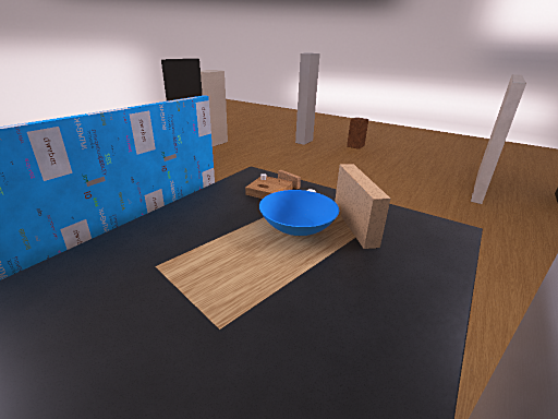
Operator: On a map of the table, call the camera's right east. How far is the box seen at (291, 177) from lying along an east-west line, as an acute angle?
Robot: 44 degrees
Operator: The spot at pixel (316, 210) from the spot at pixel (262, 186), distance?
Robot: 195 mm
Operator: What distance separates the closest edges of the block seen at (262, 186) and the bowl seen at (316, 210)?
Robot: 46 mm
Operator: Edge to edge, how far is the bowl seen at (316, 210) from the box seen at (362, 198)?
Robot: 27 mm
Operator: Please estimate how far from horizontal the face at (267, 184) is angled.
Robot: 2 degrees
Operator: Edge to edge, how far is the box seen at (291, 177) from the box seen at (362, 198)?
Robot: 137 mm
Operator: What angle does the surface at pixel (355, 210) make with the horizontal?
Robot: 90 degrees
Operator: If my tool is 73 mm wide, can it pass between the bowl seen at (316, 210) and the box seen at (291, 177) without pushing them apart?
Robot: yep
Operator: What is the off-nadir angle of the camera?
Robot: 62 degrees
